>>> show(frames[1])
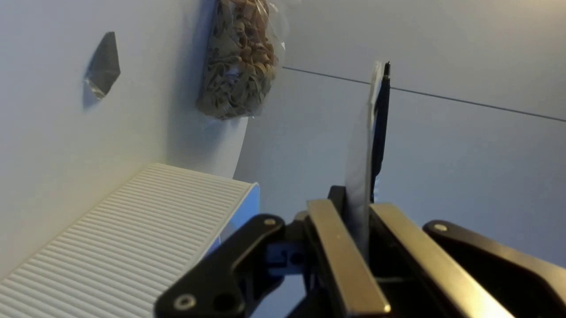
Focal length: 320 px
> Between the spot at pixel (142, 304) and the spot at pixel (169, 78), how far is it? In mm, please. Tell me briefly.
Around 294 mm.
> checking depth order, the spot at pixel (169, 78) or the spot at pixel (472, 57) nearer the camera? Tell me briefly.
The spot at pixel (169, 78), by the look of it.
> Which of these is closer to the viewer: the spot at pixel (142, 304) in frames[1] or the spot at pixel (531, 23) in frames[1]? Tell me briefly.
I'd say the spot at pixel (142, 304) in frames[1].
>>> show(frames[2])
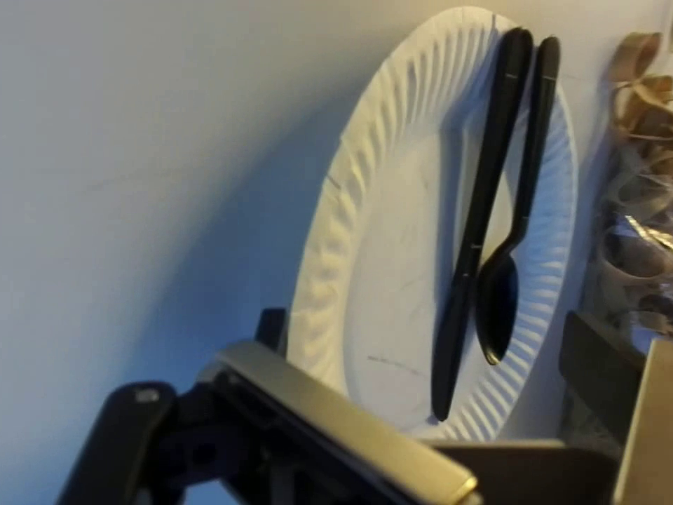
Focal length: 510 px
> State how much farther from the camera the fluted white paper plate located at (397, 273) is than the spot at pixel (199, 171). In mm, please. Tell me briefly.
My estimate is 71 mm.
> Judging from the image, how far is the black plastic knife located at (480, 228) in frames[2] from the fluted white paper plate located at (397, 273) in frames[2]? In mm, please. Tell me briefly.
approx 47 mm
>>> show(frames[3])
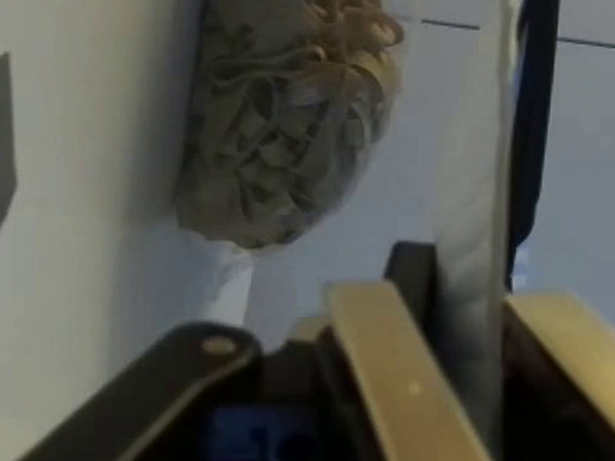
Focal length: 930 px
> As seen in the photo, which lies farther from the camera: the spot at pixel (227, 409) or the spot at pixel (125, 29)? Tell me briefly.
The farther one is the spot at pixel (125, 29).
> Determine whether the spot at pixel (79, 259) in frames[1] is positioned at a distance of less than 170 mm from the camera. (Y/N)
N
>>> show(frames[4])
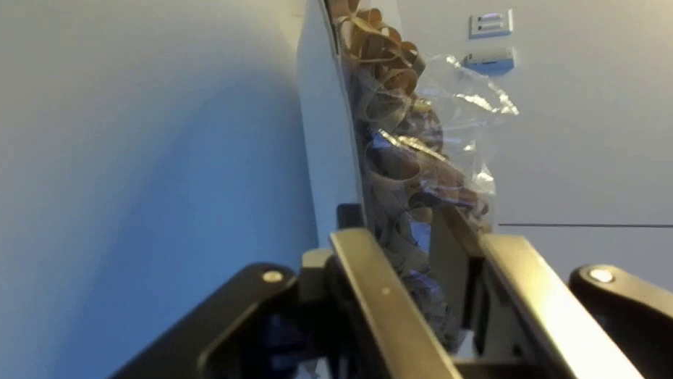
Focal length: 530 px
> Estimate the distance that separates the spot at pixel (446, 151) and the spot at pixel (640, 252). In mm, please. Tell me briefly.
I'd say 898 mm.
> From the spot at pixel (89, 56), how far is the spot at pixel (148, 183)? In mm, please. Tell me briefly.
~47 mm
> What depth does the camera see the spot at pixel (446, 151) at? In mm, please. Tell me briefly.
Roughly 448 mm from the viewpoint.
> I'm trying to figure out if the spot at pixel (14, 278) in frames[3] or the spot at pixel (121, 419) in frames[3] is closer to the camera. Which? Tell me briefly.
Looks like the spot at pixel (121, 419) in frames[3].
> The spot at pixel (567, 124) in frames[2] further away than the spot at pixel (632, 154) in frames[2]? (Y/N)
N
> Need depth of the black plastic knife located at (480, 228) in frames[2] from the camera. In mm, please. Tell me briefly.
Approximately 226 mm.
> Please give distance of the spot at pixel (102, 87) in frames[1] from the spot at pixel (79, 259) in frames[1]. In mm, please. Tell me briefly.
Approximately 179 mm.
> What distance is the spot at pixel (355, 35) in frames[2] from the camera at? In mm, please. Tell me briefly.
About 166 mm from the camera.
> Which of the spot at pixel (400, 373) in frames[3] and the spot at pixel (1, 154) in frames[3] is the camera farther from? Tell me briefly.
It would be the spot at pixel (1, 154) in frames[3].
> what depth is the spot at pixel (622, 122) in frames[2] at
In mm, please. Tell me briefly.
It's about 351 mm away.
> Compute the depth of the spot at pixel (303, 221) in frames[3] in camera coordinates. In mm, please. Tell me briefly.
I'd say 488 mm.
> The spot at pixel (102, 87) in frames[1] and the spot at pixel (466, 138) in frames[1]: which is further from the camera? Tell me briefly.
That's the spot at pixel (466, 138) in frames[1].
